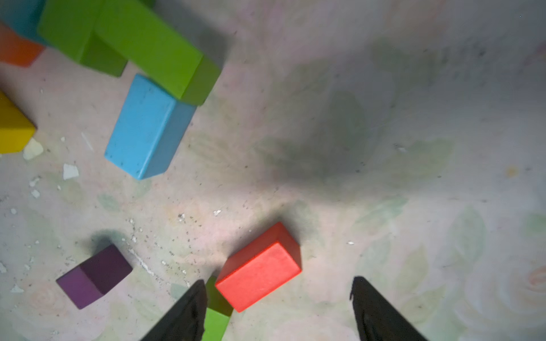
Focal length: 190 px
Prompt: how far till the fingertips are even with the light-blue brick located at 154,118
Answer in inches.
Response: 2.5

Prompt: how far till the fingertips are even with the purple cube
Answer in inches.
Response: 1.3

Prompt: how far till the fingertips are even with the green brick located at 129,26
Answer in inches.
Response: 2.9

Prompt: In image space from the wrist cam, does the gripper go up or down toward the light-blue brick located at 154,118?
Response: up

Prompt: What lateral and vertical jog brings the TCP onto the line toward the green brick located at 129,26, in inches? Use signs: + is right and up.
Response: (-3.4, 4.3)

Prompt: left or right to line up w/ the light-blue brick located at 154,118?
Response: left

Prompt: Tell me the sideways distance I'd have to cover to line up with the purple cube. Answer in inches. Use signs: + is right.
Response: -5.8

